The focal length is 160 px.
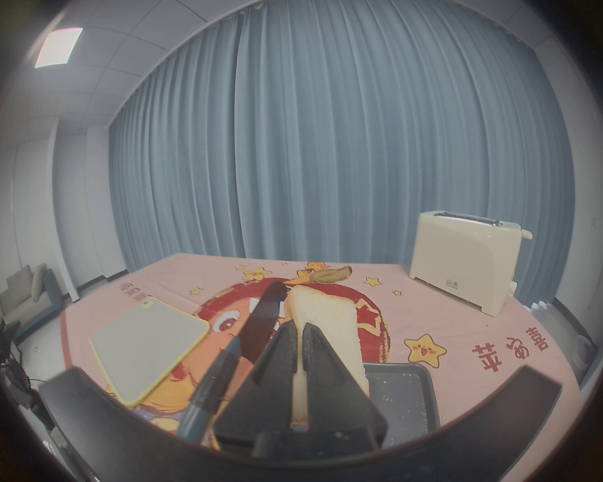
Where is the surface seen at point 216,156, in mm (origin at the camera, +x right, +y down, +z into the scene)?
(-600, -609, 1007)

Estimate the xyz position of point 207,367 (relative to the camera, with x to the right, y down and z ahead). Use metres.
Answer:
(-0.128, 0.173, 0.170)

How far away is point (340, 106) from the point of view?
2.389 ft

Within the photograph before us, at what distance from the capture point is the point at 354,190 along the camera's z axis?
2.782 ft

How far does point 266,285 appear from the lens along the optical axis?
0.380m

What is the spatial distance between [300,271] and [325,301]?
342mm

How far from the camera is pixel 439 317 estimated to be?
215 millimetres

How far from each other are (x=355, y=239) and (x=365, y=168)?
0.402 m

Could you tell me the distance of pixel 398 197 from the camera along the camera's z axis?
2.642 ft

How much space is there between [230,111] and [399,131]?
3.548 feet

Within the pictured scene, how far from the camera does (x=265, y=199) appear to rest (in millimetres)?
998

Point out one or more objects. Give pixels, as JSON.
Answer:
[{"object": "bread", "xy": [328, 332]}]

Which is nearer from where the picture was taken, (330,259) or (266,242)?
(330,259)

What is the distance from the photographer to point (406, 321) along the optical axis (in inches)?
8.95

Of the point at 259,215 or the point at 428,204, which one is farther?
the point at 259,215

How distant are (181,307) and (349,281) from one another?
38.8 cm

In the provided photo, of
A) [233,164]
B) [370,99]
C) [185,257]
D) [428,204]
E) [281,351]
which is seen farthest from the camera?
[233,164]

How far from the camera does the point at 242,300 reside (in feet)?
1.068
